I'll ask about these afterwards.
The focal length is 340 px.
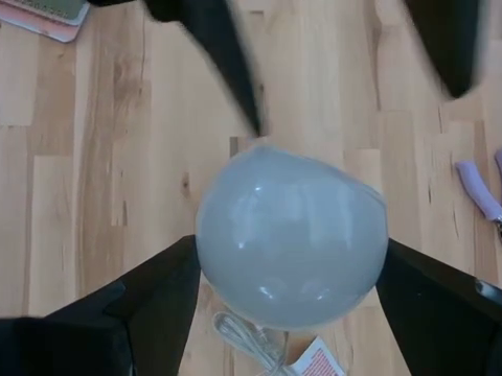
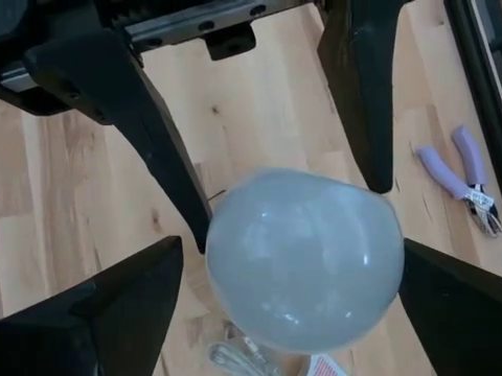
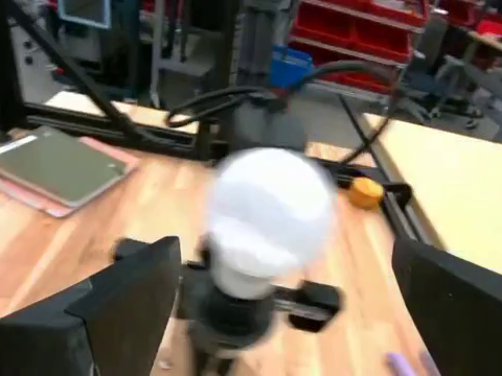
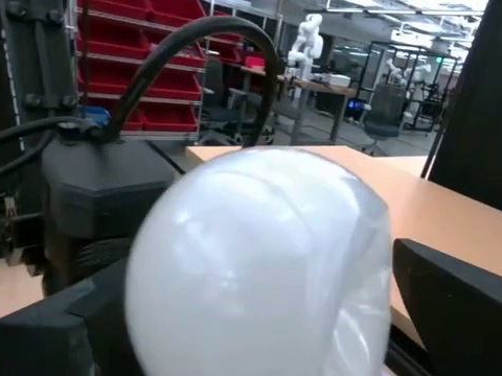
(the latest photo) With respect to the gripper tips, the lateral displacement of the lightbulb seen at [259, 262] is 0.010 m to the left.
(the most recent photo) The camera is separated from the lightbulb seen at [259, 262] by 0.067 m.
